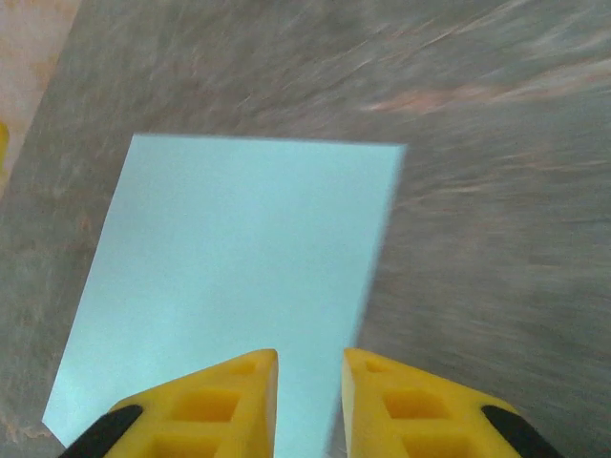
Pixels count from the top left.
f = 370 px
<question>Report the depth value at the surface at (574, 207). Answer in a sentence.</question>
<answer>That's 0.112 m.</answer>
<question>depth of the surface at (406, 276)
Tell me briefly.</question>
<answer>About 0.135 m from the camera.</answer>
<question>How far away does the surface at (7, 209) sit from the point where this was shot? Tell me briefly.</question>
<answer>Somewhere near 0.349 m.</answer>
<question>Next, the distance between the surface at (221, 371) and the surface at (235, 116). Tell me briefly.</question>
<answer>Roughly 0.158 m in a straight line.</answer>
